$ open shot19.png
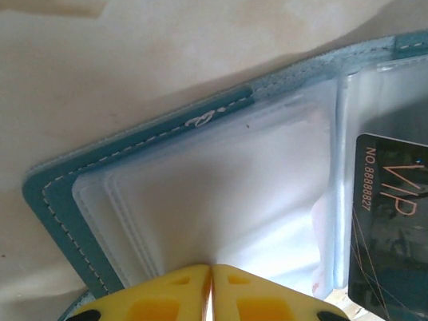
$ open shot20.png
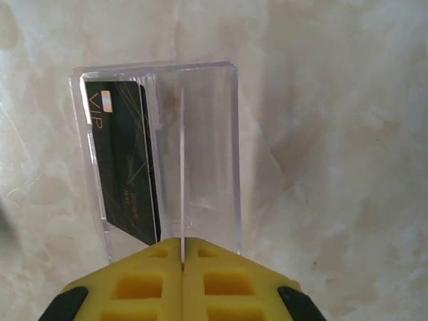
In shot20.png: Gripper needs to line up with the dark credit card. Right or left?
Left.
